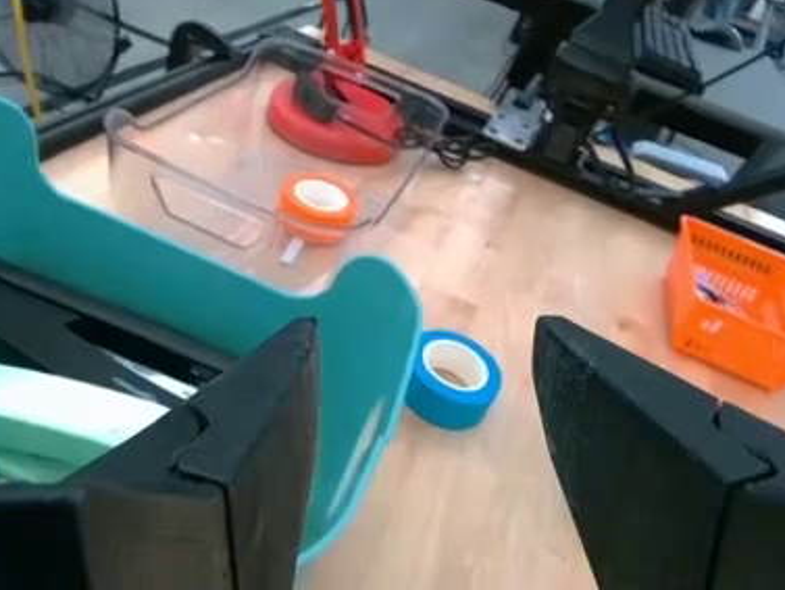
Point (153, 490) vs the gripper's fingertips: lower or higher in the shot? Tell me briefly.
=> In the shot, point (153, 490) appears lower than the gripper's fingertips.
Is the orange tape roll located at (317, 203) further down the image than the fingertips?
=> No.
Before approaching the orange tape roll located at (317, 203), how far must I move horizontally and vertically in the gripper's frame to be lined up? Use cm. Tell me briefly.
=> Shift 4.6 cm to the left and 11.1 cm down.
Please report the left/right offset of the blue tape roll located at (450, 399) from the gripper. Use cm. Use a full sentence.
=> The lateral offset of the blue tape roll located at (450, 399) from the gripper fingertips is 4.2 cm to the right.
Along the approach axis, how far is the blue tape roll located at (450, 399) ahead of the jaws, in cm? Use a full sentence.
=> Moving straight along its axis, the tool tip reaches the level of the blue tape roll located at (450, 399) after 24.1 cm.
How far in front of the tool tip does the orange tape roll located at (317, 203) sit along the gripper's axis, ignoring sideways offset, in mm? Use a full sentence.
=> In the gripper's forward direction, the gap from the tips to the orange tape roll located at (317, 203) measures 401 mm.
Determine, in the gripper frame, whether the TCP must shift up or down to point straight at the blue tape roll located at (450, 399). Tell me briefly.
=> You'd move down.
